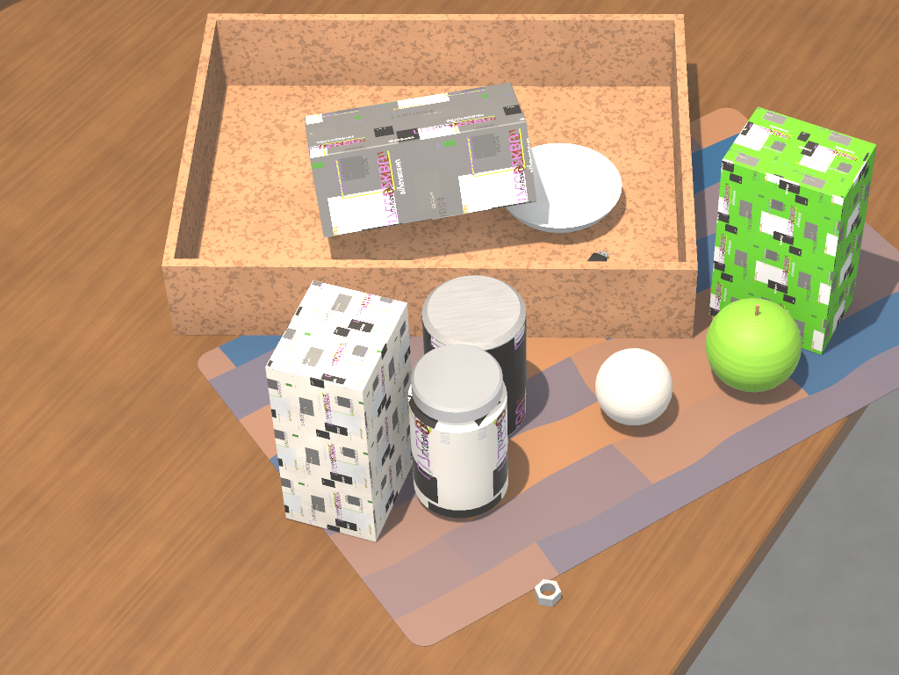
Check whether the distance from the camera to pixel x=637, y=355 exceeds 1 meter. -> Yes
From the camera's point of view, is the box seen at x=342, y=409 or the bowl seen at x=569, y=188 farther away? -> The bowl
Roughly how far is the bowl seen at x=569, y=188 from the jar seen at x=458, y=431 in the actual scene, in m? -> ~0.4 meters
